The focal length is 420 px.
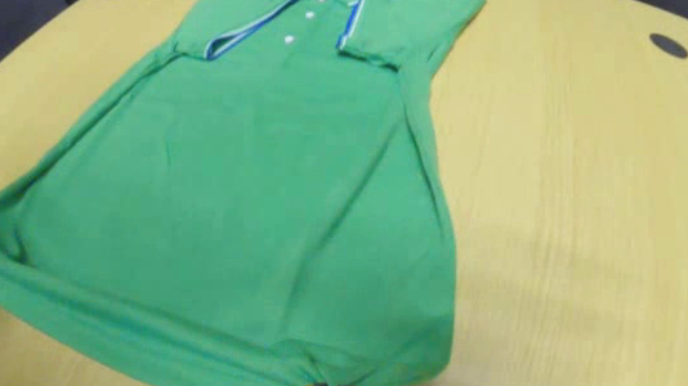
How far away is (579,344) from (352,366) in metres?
0.131

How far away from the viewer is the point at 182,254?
0.820 feet

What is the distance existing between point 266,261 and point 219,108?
17.0cm

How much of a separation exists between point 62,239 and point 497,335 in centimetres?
31.2

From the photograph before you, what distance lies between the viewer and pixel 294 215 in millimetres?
262

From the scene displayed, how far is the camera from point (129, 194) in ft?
0.929

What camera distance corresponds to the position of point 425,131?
29.0cm

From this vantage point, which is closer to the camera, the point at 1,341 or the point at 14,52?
the point at 1,341

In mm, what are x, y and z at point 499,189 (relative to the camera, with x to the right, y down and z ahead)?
(104, -4, 261)

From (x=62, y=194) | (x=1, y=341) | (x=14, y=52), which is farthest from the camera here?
(x=14, y=52)

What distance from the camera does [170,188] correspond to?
0.284 m

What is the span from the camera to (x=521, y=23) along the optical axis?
1.283 feet

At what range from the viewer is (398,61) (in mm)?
344

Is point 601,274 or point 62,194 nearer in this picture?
point 601,274

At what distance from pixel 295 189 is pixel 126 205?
5.12 inches

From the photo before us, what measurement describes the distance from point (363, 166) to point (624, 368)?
227 mm

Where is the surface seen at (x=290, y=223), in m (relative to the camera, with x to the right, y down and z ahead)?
(-0.034, 0.022, 0.259)

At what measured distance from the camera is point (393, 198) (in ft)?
0.866

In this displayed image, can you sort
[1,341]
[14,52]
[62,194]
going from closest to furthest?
[1,341] → [62,194] → [14,52]

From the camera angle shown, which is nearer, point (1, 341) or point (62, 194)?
point (1, 341)

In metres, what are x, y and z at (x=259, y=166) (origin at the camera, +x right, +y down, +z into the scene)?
(-0.060, -0.022, 0.290)

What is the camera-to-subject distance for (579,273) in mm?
218

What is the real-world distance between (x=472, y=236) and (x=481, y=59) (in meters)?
0.209
